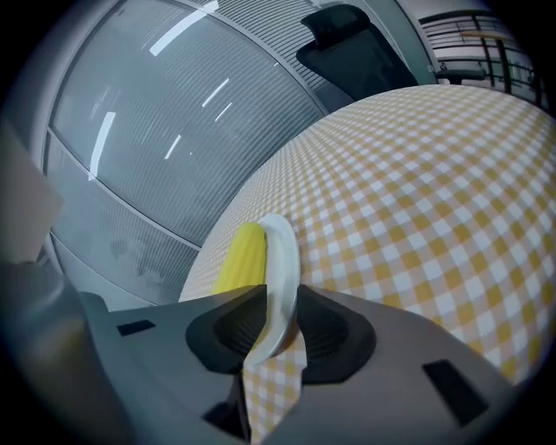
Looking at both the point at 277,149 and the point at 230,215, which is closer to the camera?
the point at 230,215

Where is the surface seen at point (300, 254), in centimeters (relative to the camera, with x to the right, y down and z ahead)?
(2.2, 3.4, 13.6)

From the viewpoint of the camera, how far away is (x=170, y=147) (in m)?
0.45

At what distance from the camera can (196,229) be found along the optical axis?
27.04 inches

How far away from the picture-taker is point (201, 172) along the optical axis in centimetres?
55.2

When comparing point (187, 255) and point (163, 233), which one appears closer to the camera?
point (163, 233)

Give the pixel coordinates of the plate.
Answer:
(282, 253)

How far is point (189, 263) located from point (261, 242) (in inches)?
35.83

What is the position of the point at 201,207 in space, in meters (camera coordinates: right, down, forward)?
(-0.416, -0.078, 0.633)

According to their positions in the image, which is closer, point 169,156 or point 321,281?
point 321,281

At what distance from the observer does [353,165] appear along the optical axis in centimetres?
13.9

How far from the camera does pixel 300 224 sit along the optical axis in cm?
15.6

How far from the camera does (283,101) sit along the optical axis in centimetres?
48.2

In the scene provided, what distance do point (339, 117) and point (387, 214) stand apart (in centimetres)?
28.4

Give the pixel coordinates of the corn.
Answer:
(241, 255)

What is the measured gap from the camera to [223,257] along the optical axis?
0.932 ft

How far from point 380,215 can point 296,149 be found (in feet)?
0.97

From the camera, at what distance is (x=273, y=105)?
484mm

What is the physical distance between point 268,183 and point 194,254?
74.9 cm
